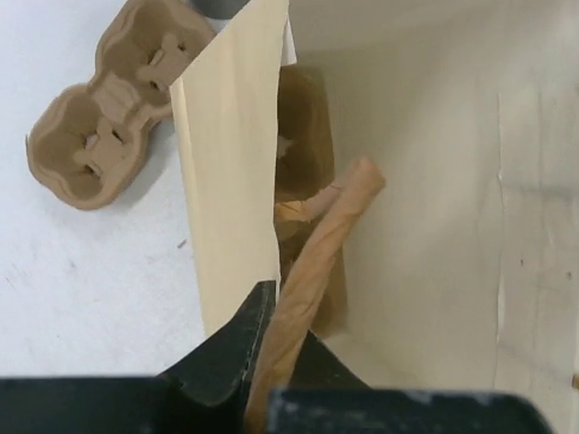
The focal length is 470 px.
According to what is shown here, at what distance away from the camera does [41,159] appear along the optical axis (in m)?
0.45

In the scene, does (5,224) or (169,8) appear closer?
(169,8)

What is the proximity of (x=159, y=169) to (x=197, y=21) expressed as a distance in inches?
5.75

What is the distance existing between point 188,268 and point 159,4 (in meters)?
0.25

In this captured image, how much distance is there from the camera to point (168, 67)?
474 mm

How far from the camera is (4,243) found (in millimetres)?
505

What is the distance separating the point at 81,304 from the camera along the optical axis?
0.49 metres

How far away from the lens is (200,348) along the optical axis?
9.1cm

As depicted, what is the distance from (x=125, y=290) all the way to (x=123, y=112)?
0.585 feet

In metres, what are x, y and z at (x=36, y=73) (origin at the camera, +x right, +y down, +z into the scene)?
(-0.274, -0.155, 0.512)

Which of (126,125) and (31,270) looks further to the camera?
(31,270)

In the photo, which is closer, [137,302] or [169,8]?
[169,8]

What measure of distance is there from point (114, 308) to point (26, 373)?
126 mm

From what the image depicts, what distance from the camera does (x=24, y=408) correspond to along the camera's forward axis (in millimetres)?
32

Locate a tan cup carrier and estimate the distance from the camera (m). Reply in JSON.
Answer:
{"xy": [117, 106], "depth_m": 0.437}

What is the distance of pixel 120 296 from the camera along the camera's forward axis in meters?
0.48

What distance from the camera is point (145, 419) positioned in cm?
3.3

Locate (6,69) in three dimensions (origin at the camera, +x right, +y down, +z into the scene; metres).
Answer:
(-0.310, -0.161, 0.519)
